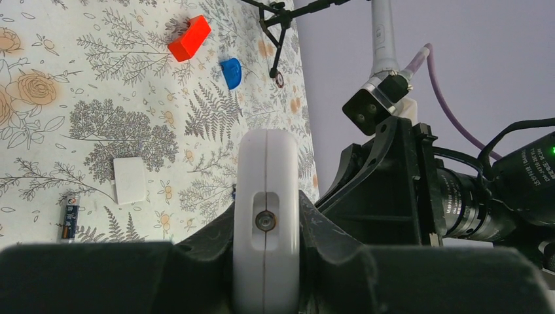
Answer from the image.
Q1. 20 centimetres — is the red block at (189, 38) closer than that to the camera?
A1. no

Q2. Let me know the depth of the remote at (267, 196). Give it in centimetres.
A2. Estimated at 7.9 centimetres.

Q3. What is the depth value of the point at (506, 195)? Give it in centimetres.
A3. I'd estimate 20.7 centimetres.

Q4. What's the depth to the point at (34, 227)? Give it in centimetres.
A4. I'd say 22.8 centimetres.

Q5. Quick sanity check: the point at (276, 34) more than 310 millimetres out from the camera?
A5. yes

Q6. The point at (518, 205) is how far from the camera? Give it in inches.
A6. 7.9 inches from the camera.

